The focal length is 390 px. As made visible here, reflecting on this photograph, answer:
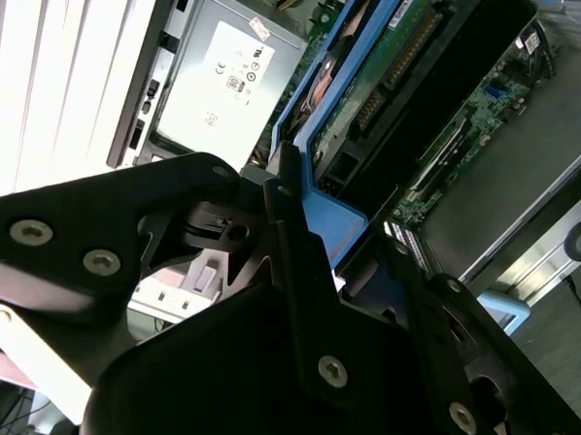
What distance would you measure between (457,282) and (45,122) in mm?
512

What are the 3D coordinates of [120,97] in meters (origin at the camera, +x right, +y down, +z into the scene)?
(-0.125, -0.088, 0.281)

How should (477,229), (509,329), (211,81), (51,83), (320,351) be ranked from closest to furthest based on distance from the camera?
(320,351) < (211,81) < (477,229) < (51,83) < (509,329)

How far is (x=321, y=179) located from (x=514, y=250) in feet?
0.92

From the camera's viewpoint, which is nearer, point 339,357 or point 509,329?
point 339,357

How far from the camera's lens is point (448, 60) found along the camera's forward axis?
119 mm

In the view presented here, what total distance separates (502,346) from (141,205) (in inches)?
3.79

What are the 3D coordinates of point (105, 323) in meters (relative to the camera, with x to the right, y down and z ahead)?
(-0.033, 0.019, 0.068)

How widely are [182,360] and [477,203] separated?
416 millimetres

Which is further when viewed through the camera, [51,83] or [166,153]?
[51,83]

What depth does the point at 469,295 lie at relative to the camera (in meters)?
0.12

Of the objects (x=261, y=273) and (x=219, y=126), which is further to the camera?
(x=219, y=126)

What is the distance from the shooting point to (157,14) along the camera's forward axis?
0.25 m

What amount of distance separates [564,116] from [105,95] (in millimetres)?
485

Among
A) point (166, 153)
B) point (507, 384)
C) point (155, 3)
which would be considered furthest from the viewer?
point (166, 153)

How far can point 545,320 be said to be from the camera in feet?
6.00

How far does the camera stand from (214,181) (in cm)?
10.2

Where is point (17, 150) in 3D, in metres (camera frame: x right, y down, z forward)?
(-0.350, -0.085, 0.488)

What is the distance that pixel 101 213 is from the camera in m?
0.08

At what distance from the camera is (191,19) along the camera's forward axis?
0.857ft

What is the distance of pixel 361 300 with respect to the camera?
120mm

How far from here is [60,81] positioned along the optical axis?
1.444 feet

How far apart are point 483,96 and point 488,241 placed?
174mm
